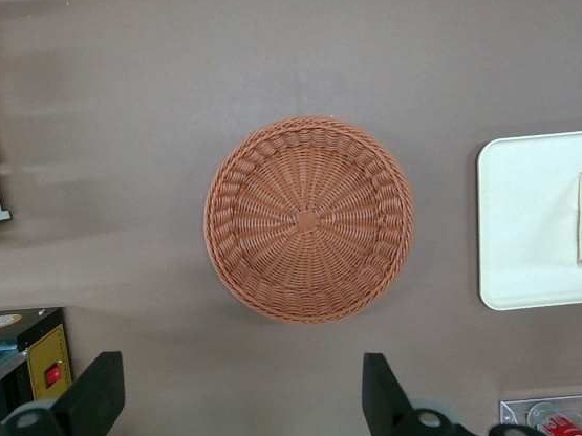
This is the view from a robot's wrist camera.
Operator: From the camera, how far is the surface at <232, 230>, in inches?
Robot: 23.7 in
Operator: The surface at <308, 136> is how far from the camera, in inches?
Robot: 22.6 in
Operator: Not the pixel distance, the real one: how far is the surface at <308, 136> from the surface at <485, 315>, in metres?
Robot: 0.403 m
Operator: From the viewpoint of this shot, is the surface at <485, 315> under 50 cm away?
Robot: No
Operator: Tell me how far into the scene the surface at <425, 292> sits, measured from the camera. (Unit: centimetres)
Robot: 64.9 cm
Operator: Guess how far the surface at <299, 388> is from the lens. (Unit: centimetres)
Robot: 66.1 cm
